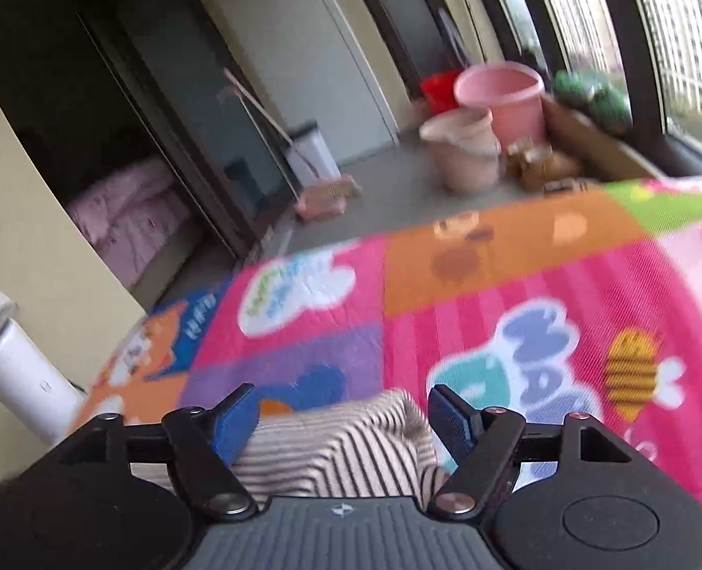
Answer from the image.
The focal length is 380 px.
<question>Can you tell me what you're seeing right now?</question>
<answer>I see a striped cloth between my black gripper fingers, in front of a brightly coloured cartoon-patterned surface, with buckets and a row of windows behind it.</answer>
<question>Estimate the distance that separates the white cylinder at [20, 378] and the mat at [518, 280].</question>
<answer>61.8cm</answer>
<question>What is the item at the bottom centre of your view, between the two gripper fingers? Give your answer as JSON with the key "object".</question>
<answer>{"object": "striped cloth"}</answer>
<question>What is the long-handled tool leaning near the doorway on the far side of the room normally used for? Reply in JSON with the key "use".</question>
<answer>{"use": "cleaning the floor"}</answer>
<question>Between the spot at pixel [45, 116] and the spot at pixel [395, 129], how much farther out is the latter?</question>
<answer>99.2cm</answer>
